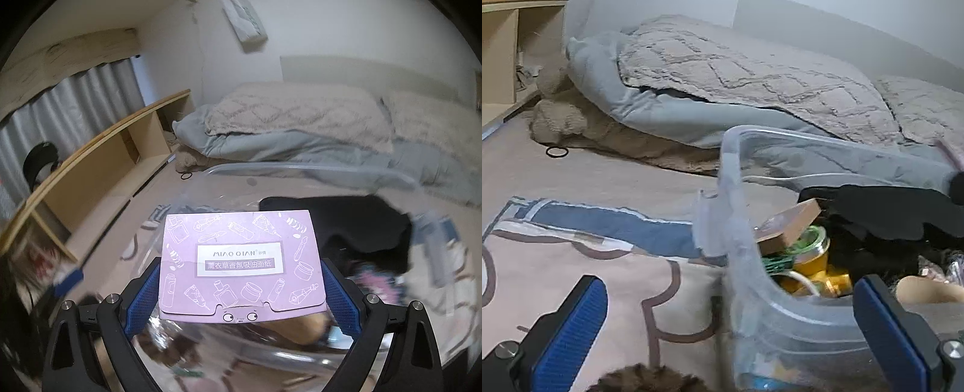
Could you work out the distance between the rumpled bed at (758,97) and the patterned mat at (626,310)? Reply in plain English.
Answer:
About 0.513 m.
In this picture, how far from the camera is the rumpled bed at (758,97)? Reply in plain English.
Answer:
About 0.695 m.
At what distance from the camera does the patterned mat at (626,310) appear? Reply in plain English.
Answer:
The patterned mat at (626,310) sits about 0.359 m away.
